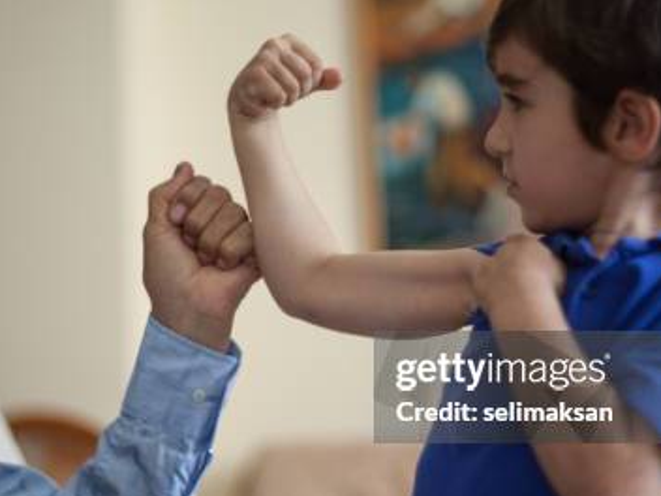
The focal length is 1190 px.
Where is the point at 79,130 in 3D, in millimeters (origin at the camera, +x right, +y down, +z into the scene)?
(-668, -313, 3155)

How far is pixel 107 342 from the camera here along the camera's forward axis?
10.2 feet

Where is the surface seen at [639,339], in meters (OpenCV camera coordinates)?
(0.22, 0.07, 0.87)

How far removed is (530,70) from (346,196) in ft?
7.83

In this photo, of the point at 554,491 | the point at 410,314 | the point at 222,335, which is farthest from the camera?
the point at 222,335

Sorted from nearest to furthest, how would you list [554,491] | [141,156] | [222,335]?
1. [554,491]
2. [222,335]
3. [141,156]

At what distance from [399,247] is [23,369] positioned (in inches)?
41.8

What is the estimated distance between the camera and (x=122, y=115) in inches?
123

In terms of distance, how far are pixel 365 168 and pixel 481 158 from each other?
1.04 ft

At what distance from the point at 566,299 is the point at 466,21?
247 cm

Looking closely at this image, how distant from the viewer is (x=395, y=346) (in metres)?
1.07

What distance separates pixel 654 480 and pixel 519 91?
309 millimetres

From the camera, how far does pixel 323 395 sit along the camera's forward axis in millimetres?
3246

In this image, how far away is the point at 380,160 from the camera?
3.28 meters

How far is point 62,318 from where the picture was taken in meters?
3.13

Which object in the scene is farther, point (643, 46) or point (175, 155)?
point (175, 155)

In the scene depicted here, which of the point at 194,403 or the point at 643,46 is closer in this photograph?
the point at 643,46

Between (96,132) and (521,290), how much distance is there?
2435 millimetres

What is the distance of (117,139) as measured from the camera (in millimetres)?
3129

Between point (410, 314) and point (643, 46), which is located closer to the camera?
point (643, 46)

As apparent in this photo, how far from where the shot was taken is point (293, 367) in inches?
128

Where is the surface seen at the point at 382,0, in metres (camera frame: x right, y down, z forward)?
(0.14, -0.69, 3.34)

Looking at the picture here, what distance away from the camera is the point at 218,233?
1.23m
